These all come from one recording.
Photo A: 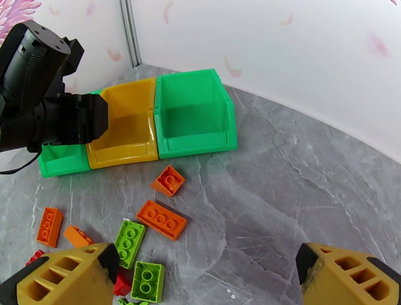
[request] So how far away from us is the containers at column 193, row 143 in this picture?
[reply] 12 inches.
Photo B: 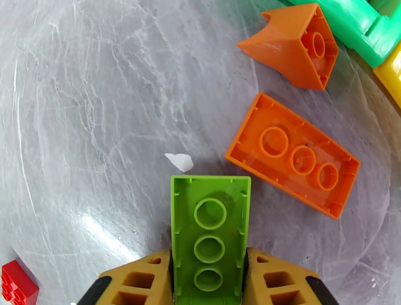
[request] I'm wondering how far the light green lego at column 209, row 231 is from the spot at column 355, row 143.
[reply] 4 inches.
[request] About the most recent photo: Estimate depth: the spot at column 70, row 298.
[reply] 4 inches.
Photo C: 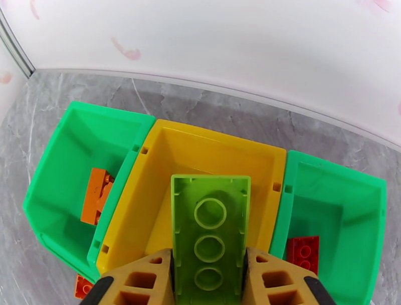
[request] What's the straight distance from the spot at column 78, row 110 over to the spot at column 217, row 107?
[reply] 7 inches.
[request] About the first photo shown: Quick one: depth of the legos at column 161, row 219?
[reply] 10 inches.
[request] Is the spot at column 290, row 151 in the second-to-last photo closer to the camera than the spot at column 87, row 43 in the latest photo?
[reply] Yes.
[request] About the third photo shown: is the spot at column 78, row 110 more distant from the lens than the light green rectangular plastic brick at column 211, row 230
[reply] Yes.
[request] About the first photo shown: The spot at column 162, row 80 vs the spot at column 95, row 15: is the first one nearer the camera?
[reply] Yes.
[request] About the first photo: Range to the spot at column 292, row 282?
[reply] 8 inches.
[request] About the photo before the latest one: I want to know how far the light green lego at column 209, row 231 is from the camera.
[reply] 3 inches.
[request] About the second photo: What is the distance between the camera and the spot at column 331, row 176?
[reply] 3 inches.
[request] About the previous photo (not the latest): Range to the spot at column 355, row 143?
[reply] 4 inches.
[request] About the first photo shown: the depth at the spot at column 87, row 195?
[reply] 12 inches.
